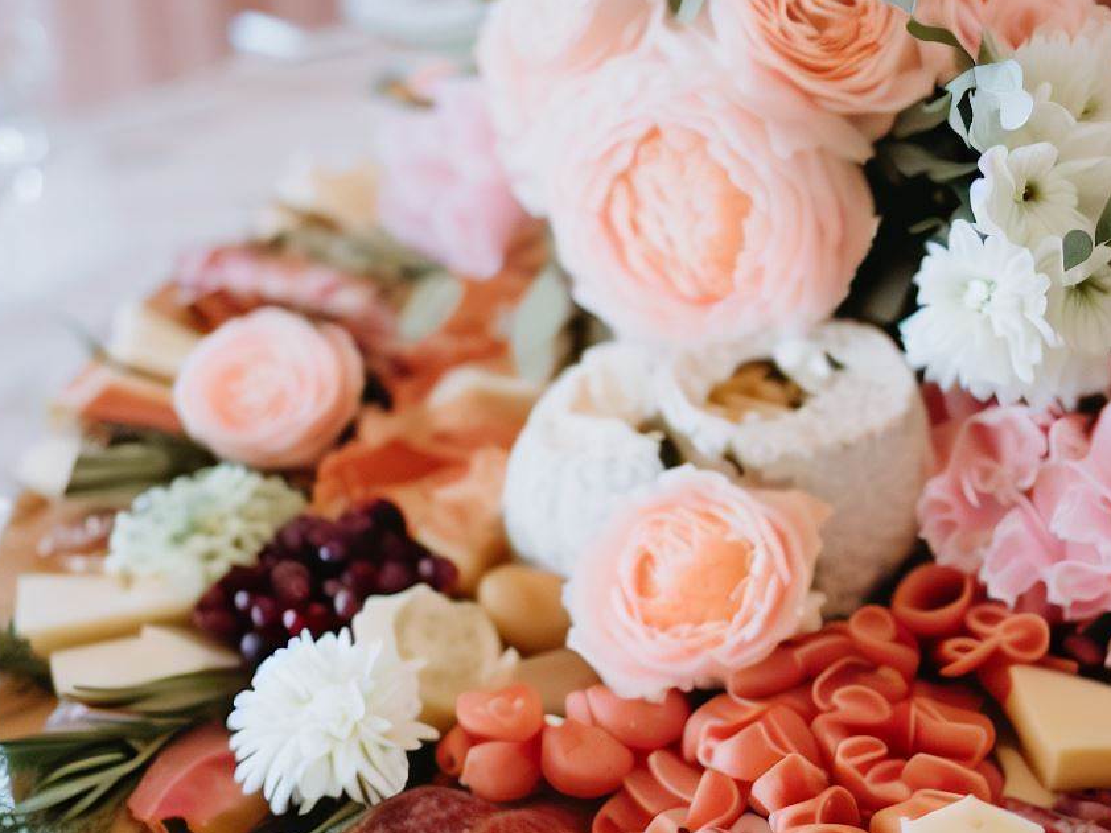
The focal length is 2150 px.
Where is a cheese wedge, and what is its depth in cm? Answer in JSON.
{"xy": [91, 607], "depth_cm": 74.1}
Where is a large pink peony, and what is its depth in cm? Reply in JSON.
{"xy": [702, 203], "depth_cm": 71.2}
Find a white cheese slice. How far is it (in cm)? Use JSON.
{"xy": [136, 659], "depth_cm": 72.2}
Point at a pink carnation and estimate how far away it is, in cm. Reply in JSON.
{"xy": [448, 182], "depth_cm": 86.8}
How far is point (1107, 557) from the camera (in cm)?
68.0
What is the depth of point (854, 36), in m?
0.689
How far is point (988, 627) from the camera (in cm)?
70.0
